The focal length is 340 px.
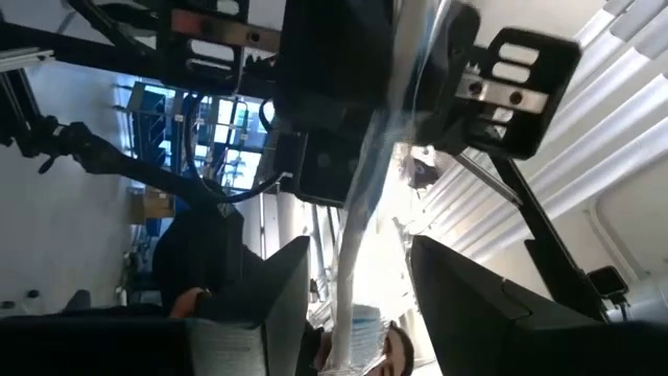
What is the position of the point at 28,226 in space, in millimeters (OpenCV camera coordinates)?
(-2282, 258, 2483)

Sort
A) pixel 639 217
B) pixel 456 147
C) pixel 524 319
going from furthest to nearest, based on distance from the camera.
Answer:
pixel 639 217 > pixel 456 147 > pixel 524 319

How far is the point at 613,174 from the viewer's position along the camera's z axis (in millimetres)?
1386

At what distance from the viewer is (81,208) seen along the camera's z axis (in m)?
3.40

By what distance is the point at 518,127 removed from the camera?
169mm

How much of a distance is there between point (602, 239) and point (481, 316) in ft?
7.27

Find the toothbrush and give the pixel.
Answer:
(353, 230)

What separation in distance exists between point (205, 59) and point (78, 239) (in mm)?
4092

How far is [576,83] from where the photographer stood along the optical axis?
1517mm

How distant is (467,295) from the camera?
2.80 inches

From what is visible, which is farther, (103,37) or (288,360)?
(103,37)

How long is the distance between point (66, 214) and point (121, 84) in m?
2.00

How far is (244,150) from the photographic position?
528.1cm

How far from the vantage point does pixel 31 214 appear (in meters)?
2.52

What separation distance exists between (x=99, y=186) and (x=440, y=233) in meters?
3.77

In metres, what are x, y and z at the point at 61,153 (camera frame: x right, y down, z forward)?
(-0.586, -0.082, 0.712)

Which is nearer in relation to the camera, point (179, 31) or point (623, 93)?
point (179, 31)

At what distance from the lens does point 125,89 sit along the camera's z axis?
4.29 meters
